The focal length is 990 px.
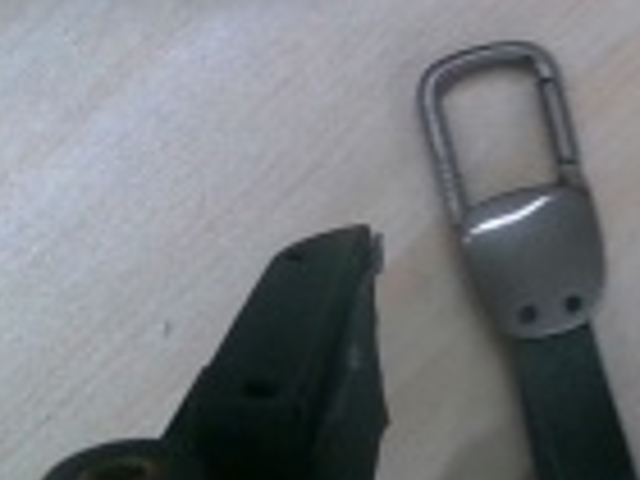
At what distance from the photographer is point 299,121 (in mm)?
145

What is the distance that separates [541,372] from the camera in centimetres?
13.6

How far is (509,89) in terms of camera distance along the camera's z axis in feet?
0.48

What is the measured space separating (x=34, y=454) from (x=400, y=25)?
0.08m

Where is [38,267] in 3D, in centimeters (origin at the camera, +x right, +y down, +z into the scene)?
(-3.8, 0.4, 14.5)

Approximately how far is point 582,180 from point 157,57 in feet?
0.21

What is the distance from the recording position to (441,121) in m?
0.14

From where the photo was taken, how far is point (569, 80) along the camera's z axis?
0.477ft

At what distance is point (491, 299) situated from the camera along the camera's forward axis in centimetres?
13.8

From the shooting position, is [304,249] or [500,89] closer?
[304,249]

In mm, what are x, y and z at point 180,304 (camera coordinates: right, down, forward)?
(-19, 9, 145)

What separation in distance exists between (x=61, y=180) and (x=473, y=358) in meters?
0.06

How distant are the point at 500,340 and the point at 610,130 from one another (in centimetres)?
3.6

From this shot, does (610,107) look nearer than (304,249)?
No

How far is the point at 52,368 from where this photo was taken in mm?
145

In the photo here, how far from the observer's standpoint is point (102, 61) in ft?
0.47

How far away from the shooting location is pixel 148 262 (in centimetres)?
14.5

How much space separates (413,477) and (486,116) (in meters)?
0.06

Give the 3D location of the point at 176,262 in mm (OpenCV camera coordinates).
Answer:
(-20, 3, 145)

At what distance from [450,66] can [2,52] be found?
0.204 feet
